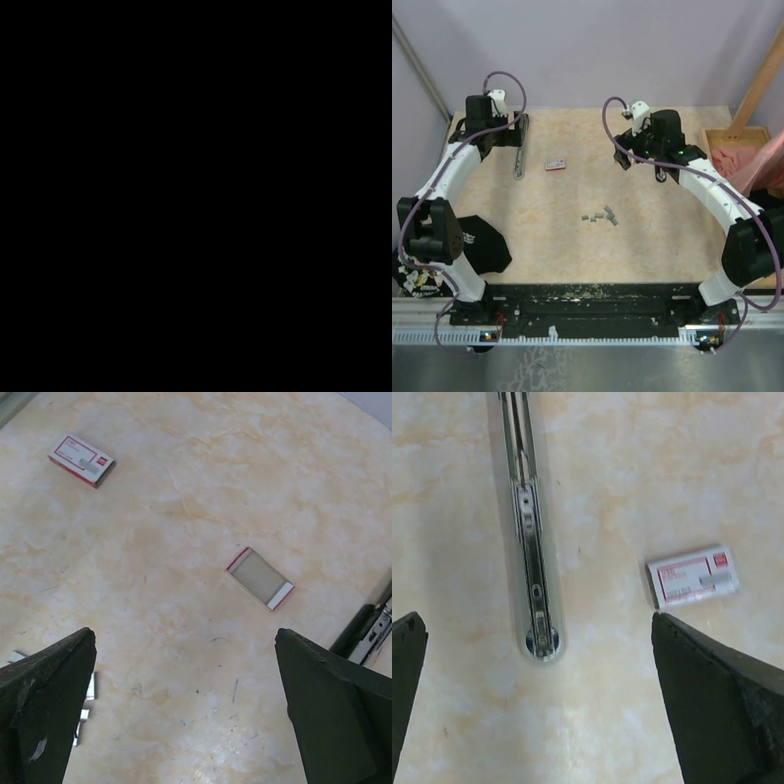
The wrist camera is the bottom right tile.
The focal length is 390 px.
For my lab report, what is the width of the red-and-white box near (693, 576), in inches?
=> 1.5 inches.
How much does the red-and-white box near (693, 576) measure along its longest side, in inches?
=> 2.7 inches.
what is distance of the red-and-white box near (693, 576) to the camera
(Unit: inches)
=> 12.2 inches.
